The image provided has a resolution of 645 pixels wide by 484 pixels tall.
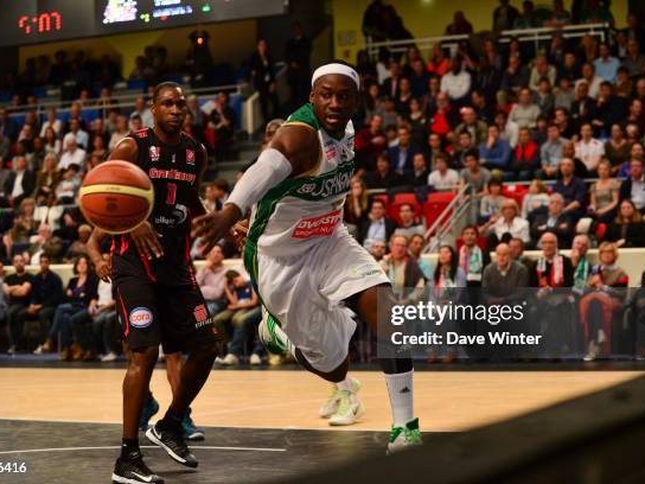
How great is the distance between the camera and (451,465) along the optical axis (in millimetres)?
1038

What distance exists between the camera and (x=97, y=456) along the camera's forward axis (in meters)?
5.56

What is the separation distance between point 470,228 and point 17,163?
33.0ft

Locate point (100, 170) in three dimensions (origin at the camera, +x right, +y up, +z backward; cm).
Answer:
(-100, 32, -489)

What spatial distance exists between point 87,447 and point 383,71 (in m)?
13.2

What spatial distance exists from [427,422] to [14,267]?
33.9 feet

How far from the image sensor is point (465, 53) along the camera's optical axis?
17320 millimetres

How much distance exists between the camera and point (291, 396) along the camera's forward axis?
865cm

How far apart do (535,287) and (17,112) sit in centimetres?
1420

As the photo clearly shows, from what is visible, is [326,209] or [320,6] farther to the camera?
[320,6]

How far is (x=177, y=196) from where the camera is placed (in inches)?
218

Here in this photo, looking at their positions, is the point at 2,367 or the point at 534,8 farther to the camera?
the point at 534,8

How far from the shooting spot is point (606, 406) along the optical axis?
127cm

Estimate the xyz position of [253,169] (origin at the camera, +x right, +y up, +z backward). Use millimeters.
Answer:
(-285, 299, -4482)

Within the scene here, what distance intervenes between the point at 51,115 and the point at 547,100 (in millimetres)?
9634

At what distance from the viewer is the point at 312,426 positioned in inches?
260

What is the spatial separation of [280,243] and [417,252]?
7.31 meters

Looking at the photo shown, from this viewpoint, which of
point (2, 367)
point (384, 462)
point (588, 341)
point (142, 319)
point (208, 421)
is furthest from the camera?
point (2, 367)

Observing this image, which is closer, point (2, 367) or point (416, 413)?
point (416, 413)

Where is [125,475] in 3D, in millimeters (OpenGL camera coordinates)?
(-848, -1000, -4683)

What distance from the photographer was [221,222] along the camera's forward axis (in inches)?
157

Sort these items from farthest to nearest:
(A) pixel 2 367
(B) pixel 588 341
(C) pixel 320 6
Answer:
1. (C) pixel 320 6
2. (A) pixel 2 367
3. (B) pixel 588 341

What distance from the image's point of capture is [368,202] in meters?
14.2
